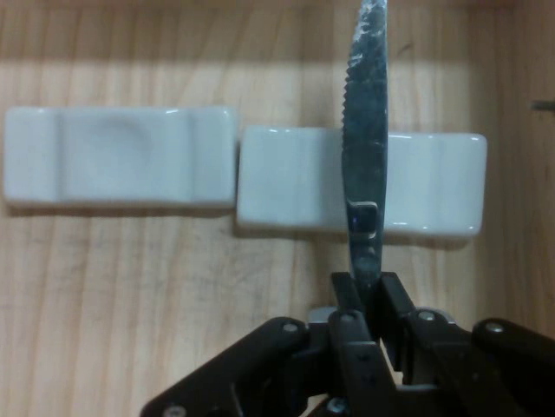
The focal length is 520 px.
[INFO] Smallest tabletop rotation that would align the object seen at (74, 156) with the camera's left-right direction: 1 degree
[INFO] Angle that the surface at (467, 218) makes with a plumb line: 81 degrees
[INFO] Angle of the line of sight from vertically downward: 11 degrees
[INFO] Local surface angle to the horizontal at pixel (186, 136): 12 degrees
